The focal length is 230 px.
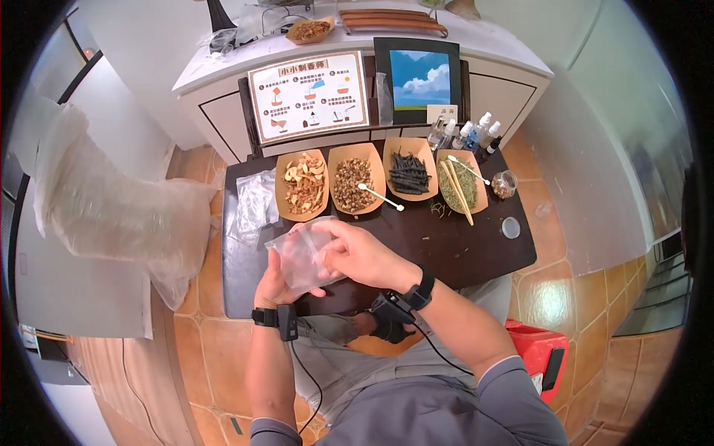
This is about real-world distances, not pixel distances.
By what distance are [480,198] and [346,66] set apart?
1.502 ft

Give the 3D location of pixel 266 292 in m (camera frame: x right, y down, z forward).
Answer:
(-0.151, 0.129, 0.376)

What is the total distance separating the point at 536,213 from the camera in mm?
1046

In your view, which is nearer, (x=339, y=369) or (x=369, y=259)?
(x=369, y=259)

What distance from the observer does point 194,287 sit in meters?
1.024

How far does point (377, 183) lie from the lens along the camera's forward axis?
1.642ft

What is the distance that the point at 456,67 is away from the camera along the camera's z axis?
1.561ft

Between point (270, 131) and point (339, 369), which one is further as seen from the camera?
point (270, 131)

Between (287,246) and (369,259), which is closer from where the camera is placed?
(369,259)

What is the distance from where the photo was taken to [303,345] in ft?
1.582

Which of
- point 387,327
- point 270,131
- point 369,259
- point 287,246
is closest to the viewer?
point 369,259

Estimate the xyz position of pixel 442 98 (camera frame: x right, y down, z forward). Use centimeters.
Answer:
(24.8, -33.0, 51.9)

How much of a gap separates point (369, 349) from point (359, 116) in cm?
90.9

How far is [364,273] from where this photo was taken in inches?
11.82

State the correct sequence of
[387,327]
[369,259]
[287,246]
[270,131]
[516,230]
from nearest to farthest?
[369,259] → [287,246] → [516,230] → [270,131] → [387,327]

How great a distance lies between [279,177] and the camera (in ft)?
1.659

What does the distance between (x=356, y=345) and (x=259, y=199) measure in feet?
2.512

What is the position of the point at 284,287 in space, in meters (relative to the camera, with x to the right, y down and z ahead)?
(-0.119, 0.122, 0.391)

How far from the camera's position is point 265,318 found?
0.372 metres

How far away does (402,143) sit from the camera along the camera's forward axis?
532mm

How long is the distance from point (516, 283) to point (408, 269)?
106.3cm

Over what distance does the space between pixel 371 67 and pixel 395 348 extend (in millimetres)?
1070

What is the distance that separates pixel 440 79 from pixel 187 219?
1.148m
